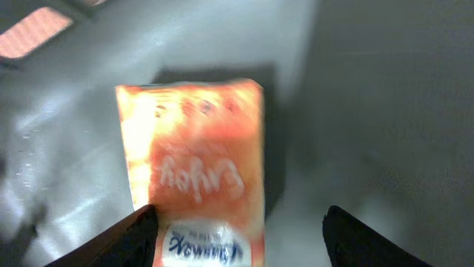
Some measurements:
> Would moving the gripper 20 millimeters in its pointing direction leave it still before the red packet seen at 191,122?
No.
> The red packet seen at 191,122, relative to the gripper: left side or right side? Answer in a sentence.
In this image, the red packet seen at 191,122 sits on the gripper's left.
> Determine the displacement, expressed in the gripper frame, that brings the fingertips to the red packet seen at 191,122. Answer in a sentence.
It's 16 millimeters left, 38 millimeters up and 7 millimeters forward in the gripper's frame.
